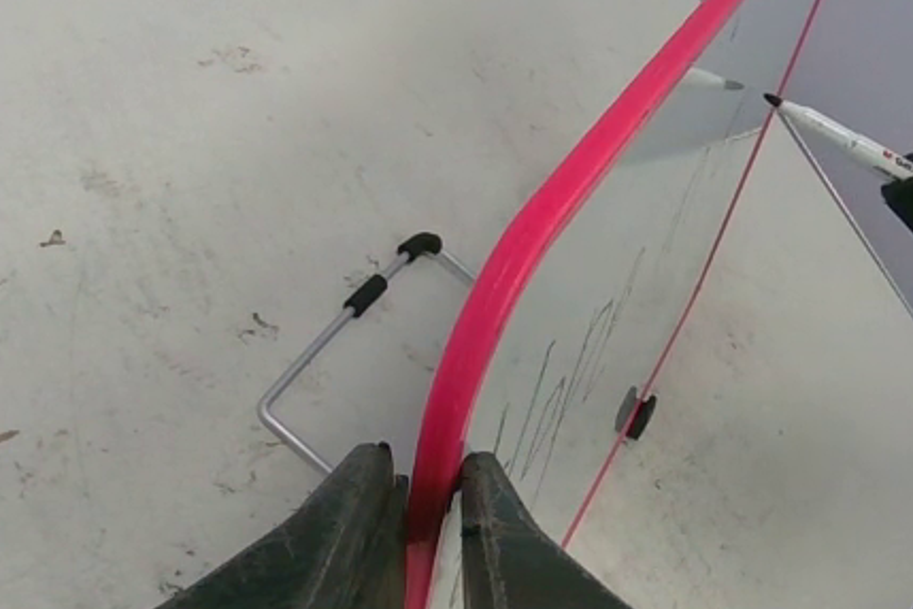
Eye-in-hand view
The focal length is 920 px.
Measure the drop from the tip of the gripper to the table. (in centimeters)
about 24.0 cm
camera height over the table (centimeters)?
about 36.0 cm
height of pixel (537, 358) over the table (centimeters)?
about 0.0 cm
